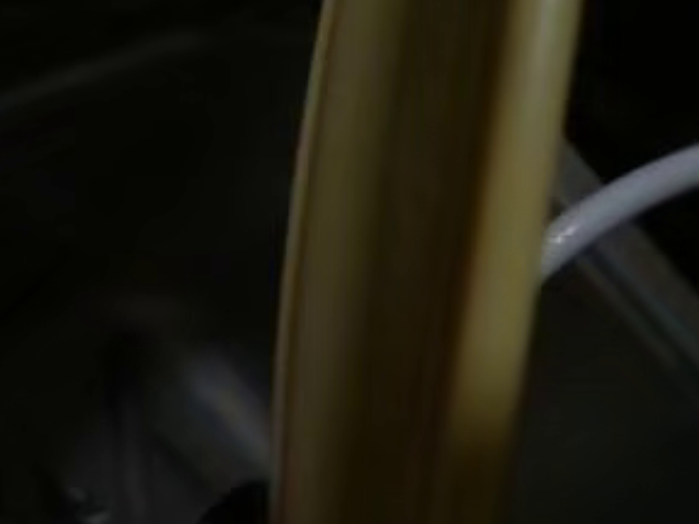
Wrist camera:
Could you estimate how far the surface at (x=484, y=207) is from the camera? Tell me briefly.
That's 5.7 cm.
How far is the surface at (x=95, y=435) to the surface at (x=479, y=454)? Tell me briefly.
Just about 36.9 cm.
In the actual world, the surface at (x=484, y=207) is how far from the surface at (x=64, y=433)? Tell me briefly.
It's about 36.1 cm.
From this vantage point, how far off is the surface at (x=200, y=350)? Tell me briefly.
Its depth is about 44.8 cm.
